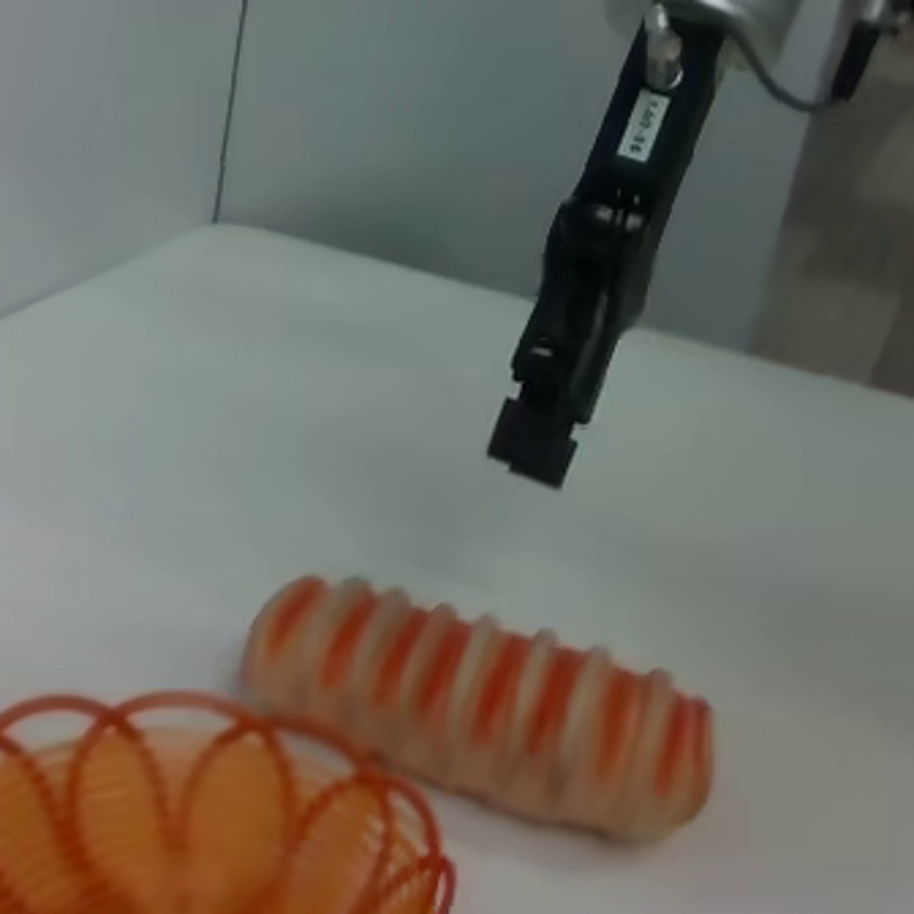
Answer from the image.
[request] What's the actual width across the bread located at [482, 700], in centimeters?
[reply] 5.1 cm
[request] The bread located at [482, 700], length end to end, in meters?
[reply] 0.137 m
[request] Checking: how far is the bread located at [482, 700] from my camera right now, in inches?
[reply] 18.6 in
